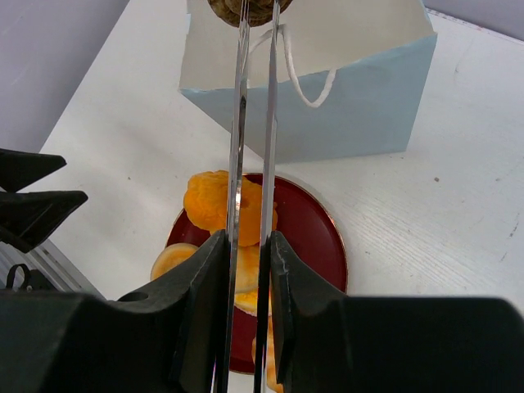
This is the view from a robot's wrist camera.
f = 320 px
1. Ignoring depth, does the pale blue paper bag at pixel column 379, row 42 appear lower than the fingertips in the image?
No
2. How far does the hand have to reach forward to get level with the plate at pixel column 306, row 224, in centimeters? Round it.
20
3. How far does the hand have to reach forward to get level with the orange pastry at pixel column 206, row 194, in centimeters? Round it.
20
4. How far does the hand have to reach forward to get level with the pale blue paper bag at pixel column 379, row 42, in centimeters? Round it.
16
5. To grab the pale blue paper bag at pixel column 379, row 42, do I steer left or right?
right
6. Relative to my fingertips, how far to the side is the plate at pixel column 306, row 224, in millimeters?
right: 73
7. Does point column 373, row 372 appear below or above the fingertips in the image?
Below
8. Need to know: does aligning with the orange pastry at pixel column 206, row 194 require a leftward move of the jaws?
Yes
